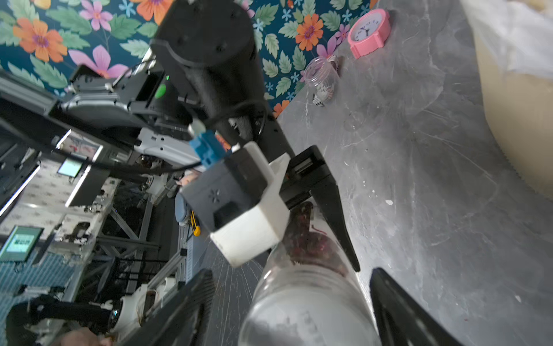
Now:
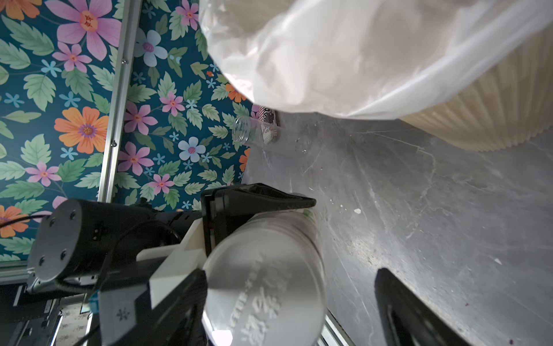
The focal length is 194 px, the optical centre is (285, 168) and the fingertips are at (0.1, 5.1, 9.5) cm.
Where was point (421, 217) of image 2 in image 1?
[456, 234]
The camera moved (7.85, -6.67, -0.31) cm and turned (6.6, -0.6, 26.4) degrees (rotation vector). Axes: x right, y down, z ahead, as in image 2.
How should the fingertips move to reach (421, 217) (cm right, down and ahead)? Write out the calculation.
Same point in image 1: (456, 234)
Lens distortion: small
Corrected for the turn = (456, 234) rotated by (-6.6, 0.6, -26.4) degrees = (480, 172)
Parallax in x = 480 - 421 = 59 px
Pixels from centre = 480 - 285 = 195 px
Depth = (focal length · move right - pixels from centre · move ahead) / parallax = (194 · 7.85 - 195 · (-0.31)) / 59 = (1522.9 - (-60.45)) / 59 = 1583.35 / 59 = 26.8 cm
Right of the camera ≈ 18.9 cm
Down from the camera ≈ 6.4 cm
From the fingertips = (right, down, depth) - fingertips = (18.9, 6.4, 26.8) - (0.1, 5.1, 9.5) = (18.8, 1.3, 17.3) cm
If I closed now, would that point be between the fingertips? no
